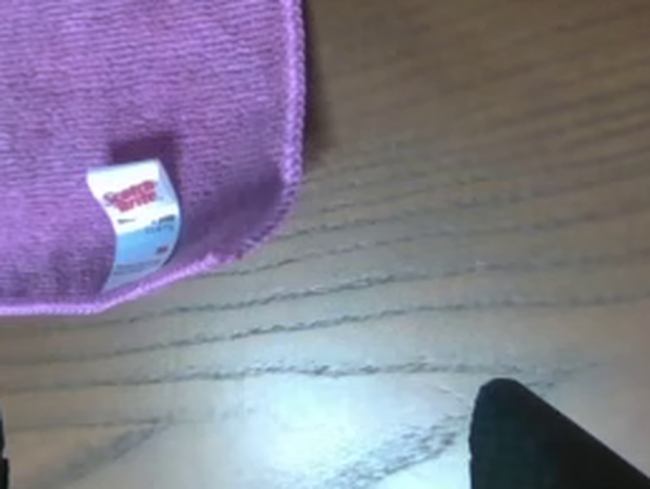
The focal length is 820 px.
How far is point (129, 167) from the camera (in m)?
0.22
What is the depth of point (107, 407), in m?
0.24
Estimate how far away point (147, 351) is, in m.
0.23
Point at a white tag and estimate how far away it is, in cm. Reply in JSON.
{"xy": [129, 187], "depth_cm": 22.4}
